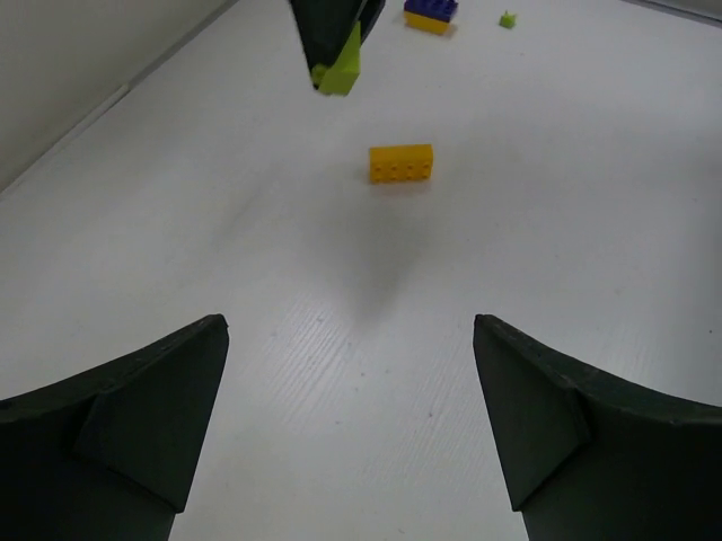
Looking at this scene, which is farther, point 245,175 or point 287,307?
point 245,175

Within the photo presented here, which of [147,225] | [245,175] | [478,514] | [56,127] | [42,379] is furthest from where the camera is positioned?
[56,127]

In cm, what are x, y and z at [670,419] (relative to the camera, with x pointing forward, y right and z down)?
(5.7, 4.0, 1.9)

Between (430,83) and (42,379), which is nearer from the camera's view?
(42,379)

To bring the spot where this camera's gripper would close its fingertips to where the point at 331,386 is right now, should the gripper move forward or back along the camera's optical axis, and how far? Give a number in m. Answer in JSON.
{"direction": "forward", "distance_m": 0.209}

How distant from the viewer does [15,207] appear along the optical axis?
447mm

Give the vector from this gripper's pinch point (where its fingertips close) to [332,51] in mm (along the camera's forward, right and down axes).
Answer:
(96, -12, -143)

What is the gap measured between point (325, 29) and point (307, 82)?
30.6 cm

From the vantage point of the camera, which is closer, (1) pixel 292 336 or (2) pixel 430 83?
(1) pixel 292 336

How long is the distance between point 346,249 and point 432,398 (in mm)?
157

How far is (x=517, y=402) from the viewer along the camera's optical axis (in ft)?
0.361

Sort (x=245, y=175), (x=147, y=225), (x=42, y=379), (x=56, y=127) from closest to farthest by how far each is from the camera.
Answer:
(x=42, y=379), (x=147, y=225), (x=245, y=175), (x=56, y=127)

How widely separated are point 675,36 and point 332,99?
45.6 cm

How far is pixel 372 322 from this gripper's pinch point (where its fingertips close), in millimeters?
236

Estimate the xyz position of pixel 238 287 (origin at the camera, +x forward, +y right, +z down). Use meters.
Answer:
(0.401, -0.114, 0.010)

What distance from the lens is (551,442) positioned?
90mm

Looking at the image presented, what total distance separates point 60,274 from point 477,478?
0.408 metres

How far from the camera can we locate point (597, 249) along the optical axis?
417mm

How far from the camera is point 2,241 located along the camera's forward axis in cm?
42.7

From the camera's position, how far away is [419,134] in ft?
1.601

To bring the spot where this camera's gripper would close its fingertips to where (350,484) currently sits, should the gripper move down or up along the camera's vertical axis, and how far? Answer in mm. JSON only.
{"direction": "down", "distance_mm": 137}

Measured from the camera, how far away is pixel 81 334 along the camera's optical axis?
382 millimetres

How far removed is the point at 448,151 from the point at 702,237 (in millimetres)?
261

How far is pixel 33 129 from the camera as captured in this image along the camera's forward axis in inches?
18.82

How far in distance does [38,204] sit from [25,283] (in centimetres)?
9.3

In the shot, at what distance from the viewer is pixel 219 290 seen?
400 mm

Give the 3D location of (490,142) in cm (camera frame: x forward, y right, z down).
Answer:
(48.2, 13.8, -14.7)
